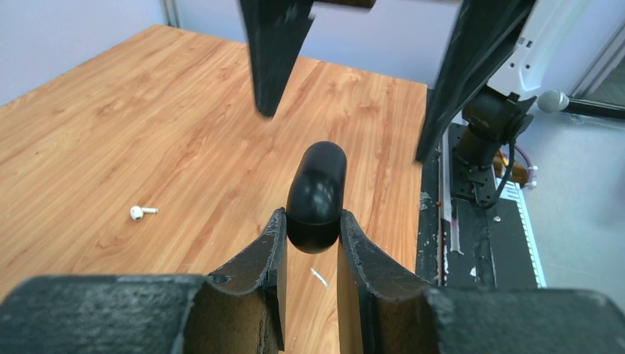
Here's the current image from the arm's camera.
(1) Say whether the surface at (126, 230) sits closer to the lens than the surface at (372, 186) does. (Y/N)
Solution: Y.
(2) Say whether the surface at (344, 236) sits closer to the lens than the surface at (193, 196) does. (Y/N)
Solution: Y.
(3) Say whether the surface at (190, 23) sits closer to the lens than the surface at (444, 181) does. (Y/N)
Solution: N.
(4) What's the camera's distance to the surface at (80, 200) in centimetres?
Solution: 41.5 centimetres.
